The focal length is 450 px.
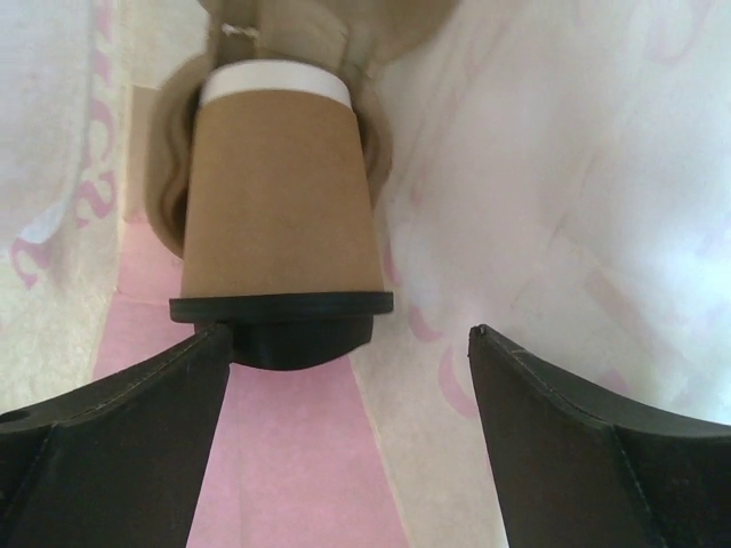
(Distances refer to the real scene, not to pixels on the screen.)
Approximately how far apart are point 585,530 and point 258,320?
10.2cm

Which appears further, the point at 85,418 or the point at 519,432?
the point at 519,432

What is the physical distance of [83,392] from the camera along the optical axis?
0.090 meters

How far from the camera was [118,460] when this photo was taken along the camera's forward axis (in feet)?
0.268

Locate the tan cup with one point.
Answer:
[280,194]

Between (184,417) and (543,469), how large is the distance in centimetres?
8.4

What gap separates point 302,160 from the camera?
0.159 metres

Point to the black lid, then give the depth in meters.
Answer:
(299,331), 0.150 meters

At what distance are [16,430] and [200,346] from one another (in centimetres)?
6.1

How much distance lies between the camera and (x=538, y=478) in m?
0.092

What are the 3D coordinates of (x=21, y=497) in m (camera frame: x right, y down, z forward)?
(-0.047, 0.029, 0.060)

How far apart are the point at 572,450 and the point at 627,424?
0.011m

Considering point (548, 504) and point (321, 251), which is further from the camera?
point (321, 251)

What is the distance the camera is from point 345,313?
5.87 inches

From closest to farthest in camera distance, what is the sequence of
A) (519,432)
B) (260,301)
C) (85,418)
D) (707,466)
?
(707,466) < (85,418) < (519,432) < (260,301)

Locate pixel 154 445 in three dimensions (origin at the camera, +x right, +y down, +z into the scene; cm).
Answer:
(-4.6, 3.6, 9.6)

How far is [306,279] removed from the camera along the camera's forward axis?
0.482ft

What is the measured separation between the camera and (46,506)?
0.064 metres

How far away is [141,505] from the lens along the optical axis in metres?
0.090
